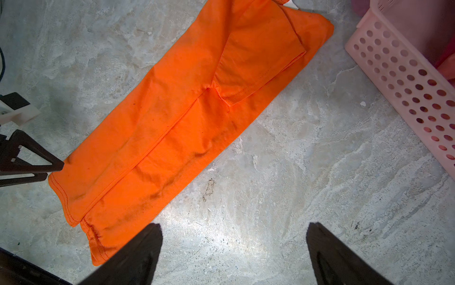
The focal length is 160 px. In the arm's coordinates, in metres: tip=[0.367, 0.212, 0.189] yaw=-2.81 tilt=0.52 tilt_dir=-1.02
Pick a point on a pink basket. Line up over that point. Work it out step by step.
Pink basket: at (394, 73)
Where the gripper would land: (244, 177)
Offset right in the image ~ 0.201 m
Offset up in the image ~ 0.141 m
Image right, in the arm's axes = (cos(yaw), sin(yaw)) = (cos(-2.81), sin(-2.81)) = (-0.946, -0.326)
Image up, in the arm's axes = (-sin(yaw), cos(yaw)) = (0.326, -0.946)
Move = offset right * image right + offset up * image up = 0.201 * (-0.946, -0.326) + 0.141 * (0.326, -0.946) = (-0.144, -0.199) m
New position = tip + move = (0.367, 0.212) + (-0.144, -0.199) = (0.223, 0.013) m
Distance to move = sqrt((-0.144)**2 + (-0.199)**2) = 0.246 m
Lined up to begin with (within 0.02 m)? 0.246 >= 0.02, so no
